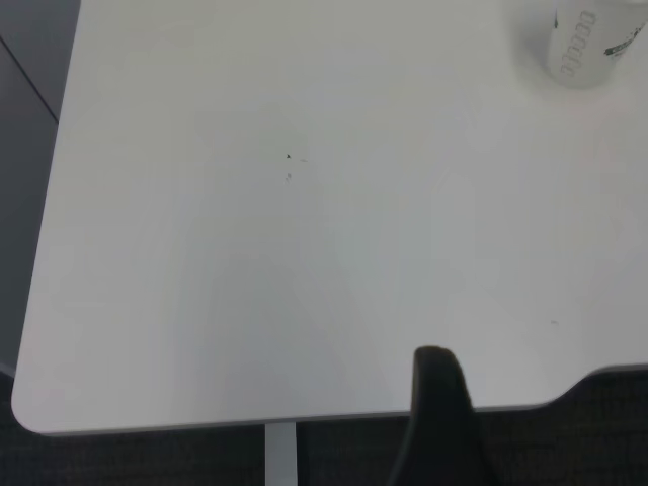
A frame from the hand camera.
farther from camera: point (255, 436) than point (604, 217)? (Y/N)
Y

farther from camera: point (48, 323) than point (392, 41)? (Y/N)
N

So how far away from us is point (396, 88) in this picture, in millimeters? Reply in plain English.
Measured from the camera, point (396, 88) is 598 millimeters away.

Depth of point (393, 402) from the viewer, in millimeters? Reply in plain English.
Along the camera's viewing axis, point (393, 402) is 466 millimeters out.

Point (396, 88) to point (604, 217), how far, in millimeters? Reply in plain English.
The Euclidean distance from point (396, 88) to point (604, 217) measures 223 millimeters.

